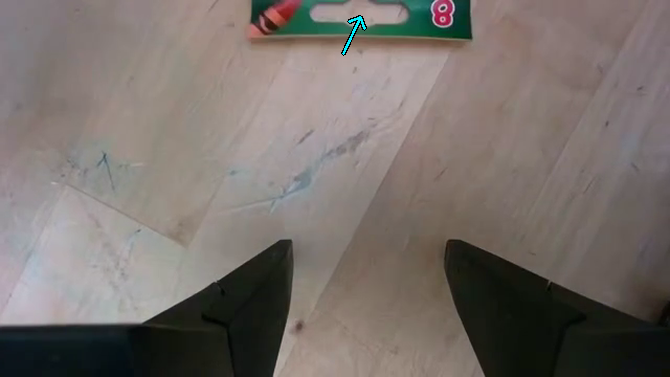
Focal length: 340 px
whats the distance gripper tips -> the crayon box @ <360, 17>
7.4 centimeters
